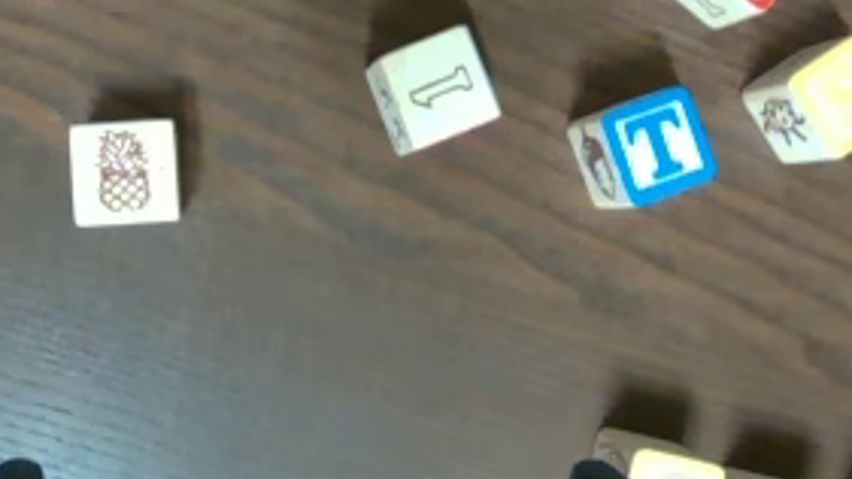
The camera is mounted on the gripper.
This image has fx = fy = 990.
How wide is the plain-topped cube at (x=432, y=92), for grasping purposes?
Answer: 3.4 cm
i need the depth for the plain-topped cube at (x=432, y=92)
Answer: 29.7 cm
